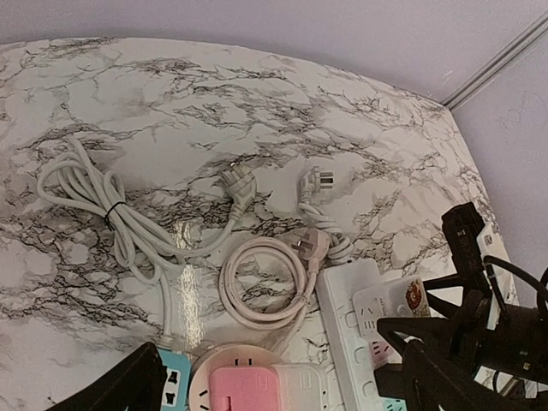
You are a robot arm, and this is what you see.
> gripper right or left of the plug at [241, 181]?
right
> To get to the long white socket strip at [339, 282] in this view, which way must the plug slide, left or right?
right
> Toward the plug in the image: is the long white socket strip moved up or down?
up
